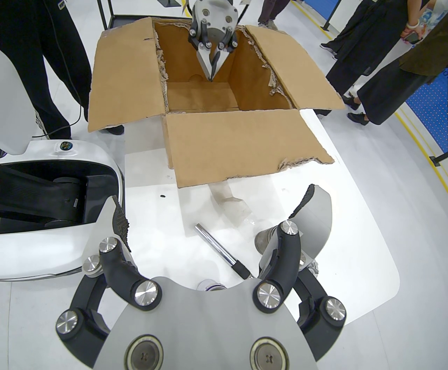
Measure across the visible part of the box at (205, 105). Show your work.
Real size ≈ 34.5 cm
Endpoints: (90, 95), (299, 114)
Size in the image = sqrt((299 - 90)^2 + (114 - 95)^2) = 210 px
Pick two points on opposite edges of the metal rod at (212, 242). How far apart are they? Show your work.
Real size ≈ 10.3 cm
Endpoints: (195, 225), (234, 264)
Size in the image = sqrt((234 - 195)^2 + (264 - 225)^2) = 55 px
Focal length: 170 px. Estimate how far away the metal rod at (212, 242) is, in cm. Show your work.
Depth = focal length * real size / size in the image = 170 * 10.3 / 55 = 31.8 cm
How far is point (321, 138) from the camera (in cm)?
50.9
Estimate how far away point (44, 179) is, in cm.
73.1
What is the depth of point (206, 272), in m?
0.306
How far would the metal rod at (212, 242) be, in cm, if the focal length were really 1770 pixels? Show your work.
Depth = focal length * real size / size in the image = 1770 * 10.3 / 55 = 331.5 cm
